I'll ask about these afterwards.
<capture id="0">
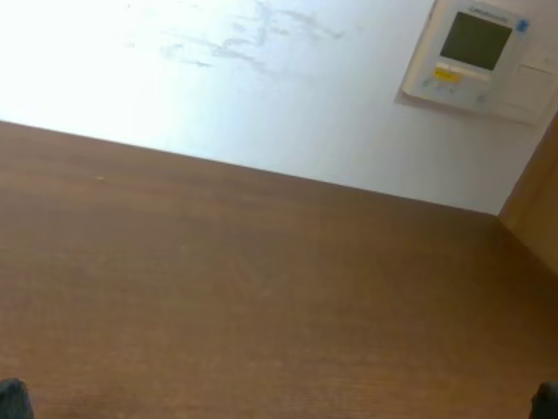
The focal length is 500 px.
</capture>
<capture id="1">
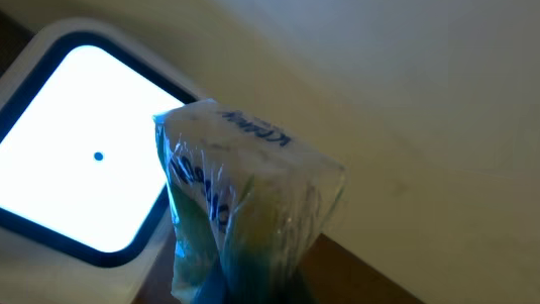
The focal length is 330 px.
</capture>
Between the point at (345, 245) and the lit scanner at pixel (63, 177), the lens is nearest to the lit scanner at pixel (63, 177).
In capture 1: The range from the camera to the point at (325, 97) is 19.5 cm.
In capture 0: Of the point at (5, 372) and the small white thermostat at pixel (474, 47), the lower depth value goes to the point at (5, 372).
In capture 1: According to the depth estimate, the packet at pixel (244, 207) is 7.0 cm from the camera.
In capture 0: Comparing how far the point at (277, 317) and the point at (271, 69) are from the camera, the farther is the point at (271, 69).
